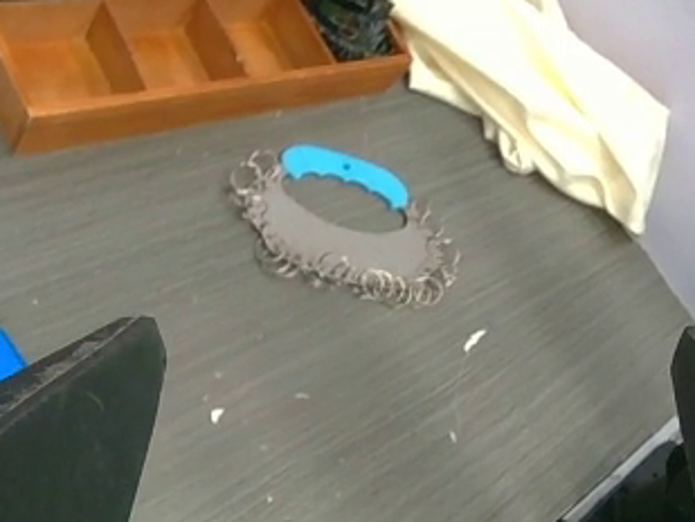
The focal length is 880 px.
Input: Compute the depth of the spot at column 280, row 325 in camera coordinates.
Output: roughly 635 millimeters
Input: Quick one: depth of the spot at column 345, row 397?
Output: roughly 633 millimeters
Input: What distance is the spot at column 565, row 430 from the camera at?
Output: roughly 720 millimeters
